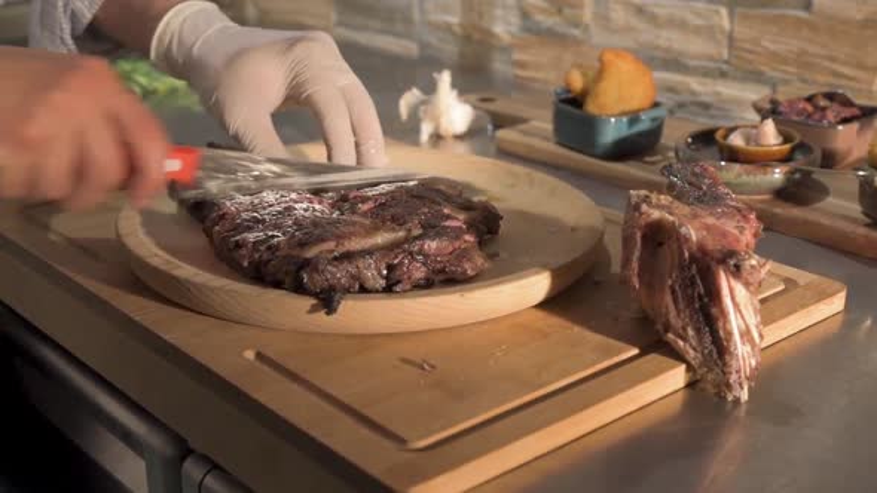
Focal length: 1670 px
A gripper closing on the bone-in meat piece needs an opening of about 8.5 centimetres.
Size-wise, of the grilled steak seen at (353,236) and the wooden tray seen at (412,311), the bigger one is the wooden tray.
The range from the camera to the bone-in meat piece is 107.6 centimetres.
